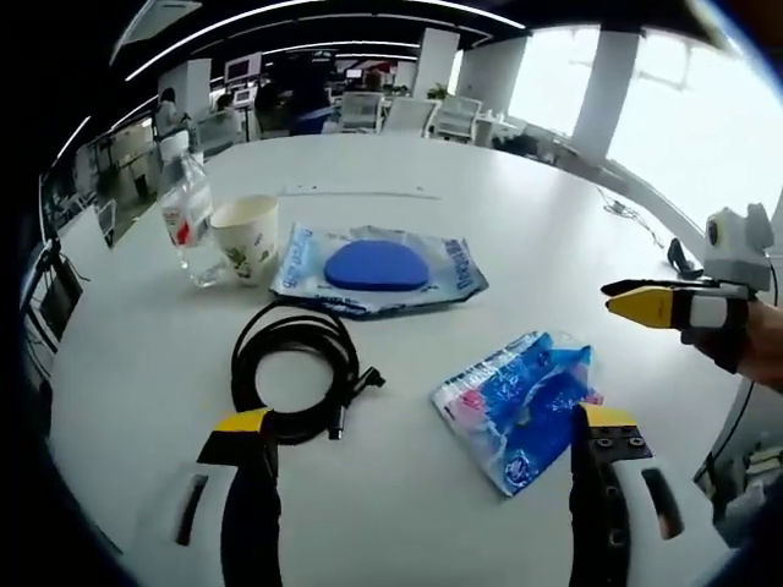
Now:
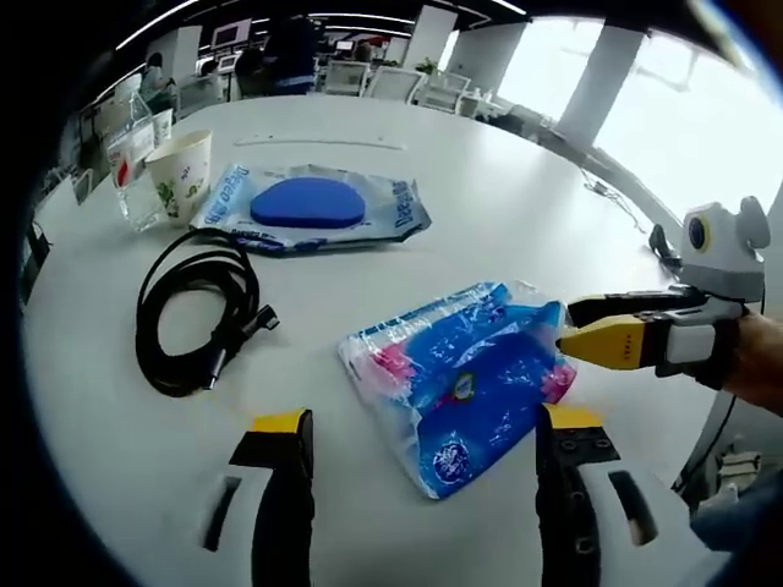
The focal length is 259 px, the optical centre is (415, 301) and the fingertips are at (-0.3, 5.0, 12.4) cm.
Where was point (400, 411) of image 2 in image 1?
[489, 439]
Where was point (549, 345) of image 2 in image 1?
[583, 379]
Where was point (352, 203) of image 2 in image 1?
[417, 266]
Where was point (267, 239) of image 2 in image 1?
[350, 304]
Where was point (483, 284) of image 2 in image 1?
[531, 333]
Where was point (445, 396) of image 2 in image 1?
[514, 425]
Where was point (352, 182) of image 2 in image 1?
[411, 244]
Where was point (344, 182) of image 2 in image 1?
[404, 244]
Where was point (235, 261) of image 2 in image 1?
[326, 325]
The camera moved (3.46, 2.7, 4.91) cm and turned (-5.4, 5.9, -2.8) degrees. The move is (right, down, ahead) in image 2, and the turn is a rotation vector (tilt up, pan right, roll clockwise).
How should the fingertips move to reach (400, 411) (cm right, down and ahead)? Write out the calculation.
In image 1: (489, 439)
Lens distortion: too large to triangulate
Estimated depth ~ 11.3 cm
Right of the camera ~ -0.7 cm
Down from the camera ~ 5.1 cm
Offset = (right, down, depth) - fingertips = (-0.7, 5.1, 11.3) - (-0.3, 5.0, 12.4) = (-0.4, 0.1, -1.1) cm
Is that point where the fingertips would close? yes
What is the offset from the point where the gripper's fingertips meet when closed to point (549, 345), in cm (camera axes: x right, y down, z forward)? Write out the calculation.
In image 1: (583, 379)
Lens distortion: too large to triangulate
Estimated depth ~ 16.1 cm
Right of the camera ~ 9.3 cm
Down from the camera ~ 3.1 cm
Offset = (right, down, depth) - fingertips = (9.3, 3.1, 16.1) - (-0.3, 5.0, 12.4) = (9.6, -1.9, 3.7) cm
Is that point where the fingertips would close? no
